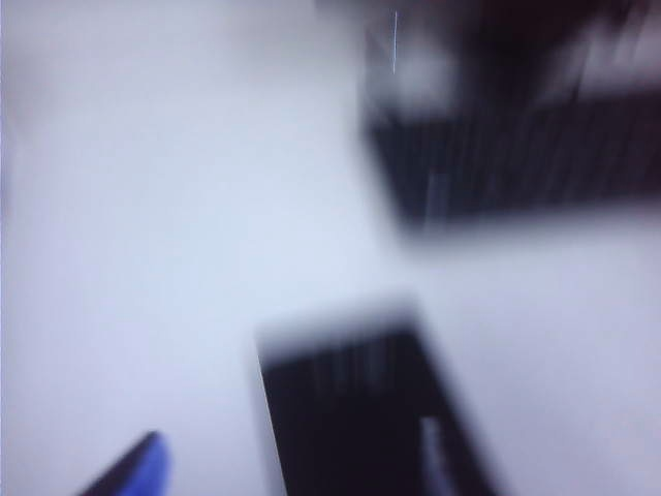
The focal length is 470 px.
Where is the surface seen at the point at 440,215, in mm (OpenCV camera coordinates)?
(62, -21, 286)

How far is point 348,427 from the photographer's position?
20.7 cm

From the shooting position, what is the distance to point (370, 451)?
200mm

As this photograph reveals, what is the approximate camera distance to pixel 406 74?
448mm

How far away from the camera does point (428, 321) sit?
0.25 metres

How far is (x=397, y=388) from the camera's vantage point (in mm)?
217

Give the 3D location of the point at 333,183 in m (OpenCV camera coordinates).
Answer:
(-0.004, -0.047, 0.333)

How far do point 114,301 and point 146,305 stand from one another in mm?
19

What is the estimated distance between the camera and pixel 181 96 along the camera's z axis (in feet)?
1.37

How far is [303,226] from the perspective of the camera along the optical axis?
0.30 meters

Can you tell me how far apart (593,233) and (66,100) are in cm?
43.2

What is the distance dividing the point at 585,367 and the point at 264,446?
161mm

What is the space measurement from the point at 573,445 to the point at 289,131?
28.8cm

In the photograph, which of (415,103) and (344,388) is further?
(415,103)

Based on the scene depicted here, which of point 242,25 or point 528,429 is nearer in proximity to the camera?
point 528,429

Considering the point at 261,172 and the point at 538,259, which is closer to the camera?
the point at 538,259

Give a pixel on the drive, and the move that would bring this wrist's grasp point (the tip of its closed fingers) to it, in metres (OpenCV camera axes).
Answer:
(351, 403), offset (0.015, 0.032, 0.119)

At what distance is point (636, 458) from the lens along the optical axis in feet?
0.68
